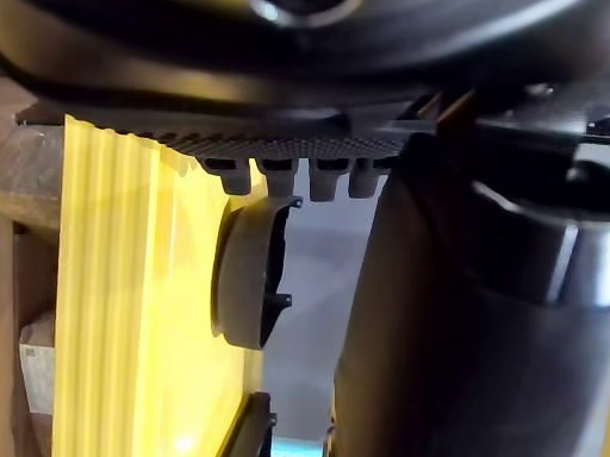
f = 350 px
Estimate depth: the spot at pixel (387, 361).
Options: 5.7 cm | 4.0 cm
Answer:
5.7 cm
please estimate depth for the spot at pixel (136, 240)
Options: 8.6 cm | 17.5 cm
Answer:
17.5 cm
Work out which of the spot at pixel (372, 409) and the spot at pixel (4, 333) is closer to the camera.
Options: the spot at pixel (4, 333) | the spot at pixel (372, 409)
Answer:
the spot at pixel (372, 409)
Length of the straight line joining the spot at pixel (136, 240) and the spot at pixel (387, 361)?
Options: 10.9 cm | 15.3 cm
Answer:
15.3 cm
